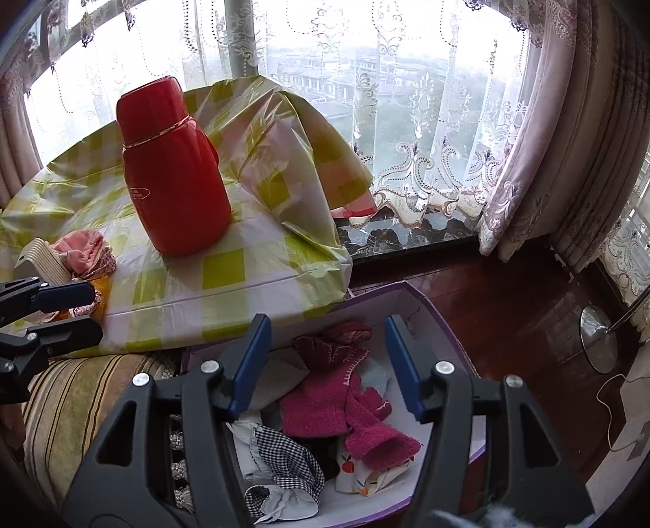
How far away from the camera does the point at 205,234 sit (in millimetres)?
302

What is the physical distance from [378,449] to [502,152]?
43.34 inches

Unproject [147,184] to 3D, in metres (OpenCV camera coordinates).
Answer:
(-0.204, -0.077, 0.222)

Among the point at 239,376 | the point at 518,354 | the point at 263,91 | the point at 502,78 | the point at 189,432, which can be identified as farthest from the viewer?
the point at 518,354

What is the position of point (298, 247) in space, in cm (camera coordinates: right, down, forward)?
(-3.8, -0.7, 31.4)

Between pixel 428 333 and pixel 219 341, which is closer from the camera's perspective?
pixel 219 341

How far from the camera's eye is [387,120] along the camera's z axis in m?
0.71

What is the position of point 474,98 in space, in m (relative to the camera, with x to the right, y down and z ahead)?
(0.521, -0.549, 0.655)

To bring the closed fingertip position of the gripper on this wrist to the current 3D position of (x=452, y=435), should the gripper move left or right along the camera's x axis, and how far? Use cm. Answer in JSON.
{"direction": "right", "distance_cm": 3.0}

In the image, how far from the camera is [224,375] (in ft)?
0.23

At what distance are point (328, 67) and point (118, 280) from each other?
2.376 ft

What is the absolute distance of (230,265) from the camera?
0.975 ft

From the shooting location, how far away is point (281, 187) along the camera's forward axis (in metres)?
0.33

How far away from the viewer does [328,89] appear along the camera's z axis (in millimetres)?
631

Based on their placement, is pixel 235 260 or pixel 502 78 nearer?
pixel 235 260

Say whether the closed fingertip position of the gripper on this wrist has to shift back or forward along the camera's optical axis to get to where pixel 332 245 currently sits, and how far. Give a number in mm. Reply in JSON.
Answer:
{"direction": "forward", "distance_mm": 183}

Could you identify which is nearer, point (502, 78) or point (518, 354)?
point (502, 78)

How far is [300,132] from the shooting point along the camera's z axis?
0.33 m

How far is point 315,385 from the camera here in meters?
0.28

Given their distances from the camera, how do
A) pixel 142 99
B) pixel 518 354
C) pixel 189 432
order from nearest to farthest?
pixel 189 432
pixel 142 99
pixel 518 354

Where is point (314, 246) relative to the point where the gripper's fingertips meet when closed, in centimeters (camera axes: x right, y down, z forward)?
(-1.8, -4.4, 17.9)

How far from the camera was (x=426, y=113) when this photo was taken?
2.220 feet

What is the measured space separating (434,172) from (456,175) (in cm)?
17.5

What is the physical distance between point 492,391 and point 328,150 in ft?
1.39

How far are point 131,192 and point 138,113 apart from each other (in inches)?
3.84

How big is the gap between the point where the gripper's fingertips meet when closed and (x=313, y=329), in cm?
20.2

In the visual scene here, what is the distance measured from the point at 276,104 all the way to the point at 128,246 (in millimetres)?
336
